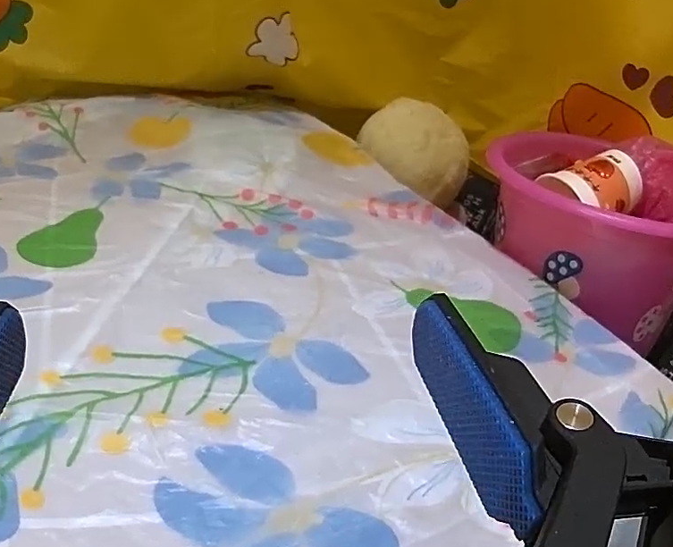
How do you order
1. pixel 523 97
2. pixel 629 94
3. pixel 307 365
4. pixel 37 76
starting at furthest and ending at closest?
pixel 523 97 → pixel 629 94 → pixel 37 76 → pixel 307 365

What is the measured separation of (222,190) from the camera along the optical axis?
45.6 centimetres

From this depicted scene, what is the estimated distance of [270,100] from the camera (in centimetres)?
63.2

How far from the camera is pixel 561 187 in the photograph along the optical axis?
37.9 centimetres

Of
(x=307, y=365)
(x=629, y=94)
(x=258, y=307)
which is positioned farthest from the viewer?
(x=629, y=94)

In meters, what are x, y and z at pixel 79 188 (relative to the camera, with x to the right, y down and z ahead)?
(-0.219, -0.069, 0.427)

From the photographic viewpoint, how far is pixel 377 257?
0.413 meters

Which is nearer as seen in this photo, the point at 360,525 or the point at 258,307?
the point at 360,525

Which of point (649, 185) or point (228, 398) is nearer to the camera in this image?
point (228, 398)

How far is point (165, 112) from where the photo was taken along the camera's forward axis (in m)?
0.547

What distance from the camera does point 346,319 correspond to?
0.347m

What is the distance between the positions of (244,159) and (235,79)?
0.454 ft

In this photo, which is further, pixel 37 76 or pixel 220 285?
pixel 37 76

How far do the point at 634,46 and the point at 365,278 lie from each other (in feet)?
1.514

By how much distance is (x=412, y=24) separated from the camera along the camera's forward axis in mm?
682

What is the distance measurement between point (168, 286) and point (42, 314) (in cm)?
8.4

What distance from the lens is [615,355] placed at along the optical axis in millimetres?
350

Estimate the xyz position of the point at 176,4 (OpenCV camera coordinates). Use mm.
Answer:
(-155, -268, 479)

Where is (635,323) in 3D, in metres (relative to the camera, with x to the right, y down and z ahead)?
(0.247, 0.051, 0.399)

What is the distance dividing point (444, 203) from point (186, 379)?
1.457 ft

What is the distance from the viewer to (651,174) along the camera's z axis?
1.322 ft

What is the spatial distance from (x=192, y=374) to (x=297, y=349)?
0.208 ft

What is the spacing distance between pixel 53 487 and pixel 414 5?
0.687 metres
